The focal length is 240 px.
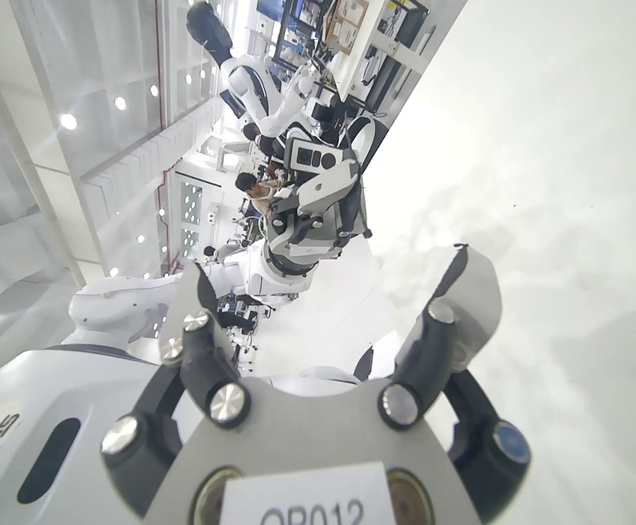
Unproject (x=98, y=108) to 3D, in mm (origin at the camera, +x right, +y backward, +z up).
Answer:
(-3852, -3780, 2454)

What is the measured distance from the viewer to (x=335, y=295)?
2229mm

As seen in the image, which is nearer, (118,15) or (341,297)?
(341,297)

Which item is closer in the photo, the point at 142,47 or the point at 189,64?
the point at 142,47

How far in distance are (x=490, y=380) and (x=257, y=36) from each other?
606.9 centimetres

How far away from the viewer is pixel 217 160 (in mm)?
5279

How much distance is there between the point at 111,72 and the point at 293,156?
228.89 inches

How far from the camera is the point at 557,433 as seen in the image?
14.6cm

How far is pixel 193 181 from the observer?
5.313 m

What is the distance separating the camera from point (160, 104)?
485.2 cm

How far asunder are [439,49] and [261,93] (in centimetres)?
121.1

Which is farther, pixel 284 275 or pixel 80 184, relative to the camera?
pixel 80 184

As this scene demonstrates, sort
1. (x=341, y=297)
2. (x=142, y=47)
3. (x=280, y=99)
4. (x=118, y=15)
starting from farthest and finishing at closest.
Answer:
1. (x=142, y=47)
2. (x=118, y=15)
3. (x=341, y=297)
4. (x=280, y=99)

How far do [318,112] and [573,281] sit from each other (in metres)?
2.662

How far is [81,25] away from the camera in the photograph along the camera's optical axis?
311.4cm

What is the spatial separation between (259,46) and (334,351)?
5623mm

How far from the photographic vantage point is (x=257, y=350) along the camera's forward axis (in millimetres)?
4429

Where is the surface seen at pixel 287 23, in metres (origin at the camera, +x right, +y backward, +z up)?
(-0.280, -1.812, 1.856)

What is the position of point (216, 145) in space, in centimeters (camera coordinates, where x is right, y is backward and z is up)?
(-260.0, -552.6, 262.5)

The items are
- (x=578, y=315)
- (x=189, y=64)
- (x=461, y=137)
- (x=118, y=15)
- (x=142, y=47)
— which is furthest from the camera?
(x=189, y=64)

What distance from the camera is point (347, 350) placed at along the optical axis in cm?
180.3

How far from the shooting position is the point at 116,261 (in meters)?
4.994

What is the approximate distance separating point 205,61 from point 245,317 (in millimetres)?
6000
